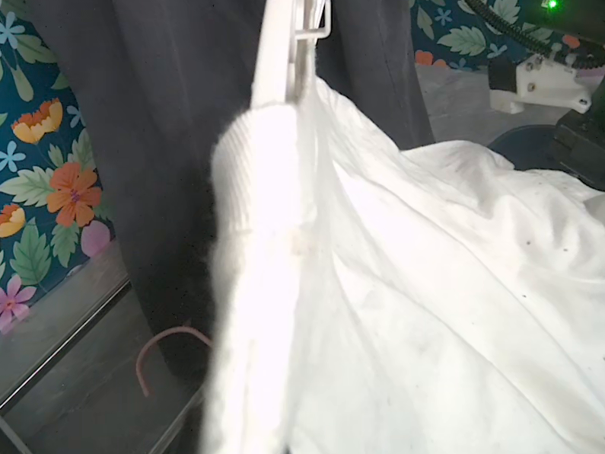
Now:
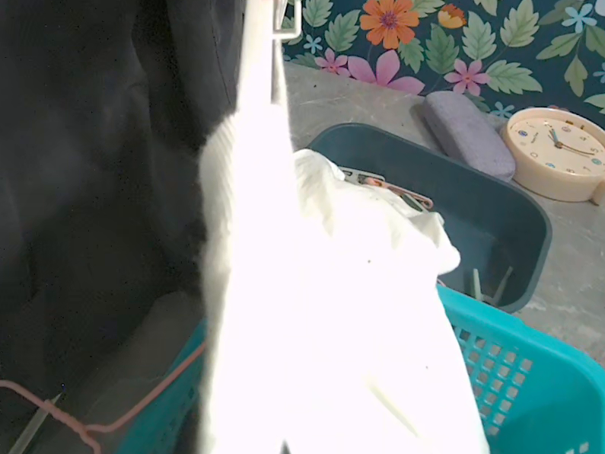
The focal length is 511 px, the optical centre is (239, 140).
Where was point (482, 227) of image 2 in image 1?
out of view
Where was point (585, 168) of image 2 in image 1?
out of view
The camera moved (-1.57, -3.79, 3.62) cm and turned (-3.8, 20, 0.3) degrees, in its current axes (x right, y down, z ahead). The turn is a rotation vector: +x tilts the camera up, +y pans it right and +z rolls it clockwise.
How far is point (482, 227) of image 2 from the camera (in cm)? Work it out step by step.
In image 1: out of view, so can't triangulate
Depth ≈ 56.8 cm
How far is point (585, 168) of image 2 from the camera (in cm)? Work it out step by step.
In image 1: out of view, so can't triangulate
Depth ≈ 60.2 cm
